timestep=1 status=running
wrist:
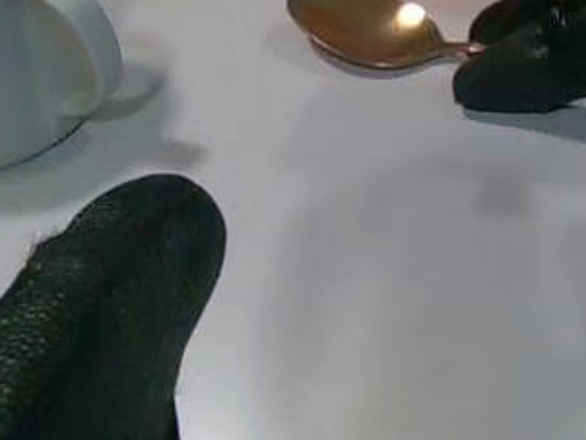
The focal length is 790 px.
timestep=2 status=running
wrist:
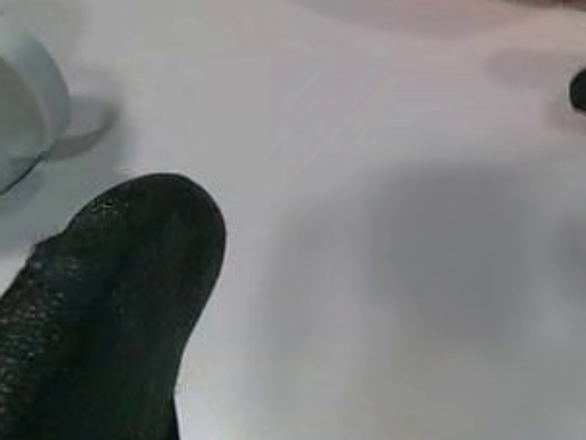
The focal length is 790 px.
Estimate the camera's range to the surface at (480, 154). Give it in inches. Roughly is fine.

~10 inches

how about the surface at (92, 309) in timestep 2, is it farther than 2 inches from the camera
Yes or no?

Yes

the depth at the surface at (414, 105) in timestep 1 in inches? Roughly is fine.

~11 inches

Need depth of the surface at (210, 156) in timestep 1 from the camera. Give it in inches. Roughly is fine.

~11 inches

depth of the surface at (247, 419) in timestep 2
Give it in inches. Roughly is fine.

~8 inches

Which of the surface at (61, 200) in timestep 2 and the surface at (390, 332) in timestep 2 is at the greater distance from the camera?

The surface at (61, 200) in timestep 2

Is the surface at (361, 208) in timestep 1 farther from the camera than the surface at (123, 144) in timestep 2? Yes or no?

No

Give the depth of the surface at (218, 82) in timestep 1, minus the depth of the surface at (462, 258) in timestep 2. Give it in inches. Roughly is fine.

3 inches

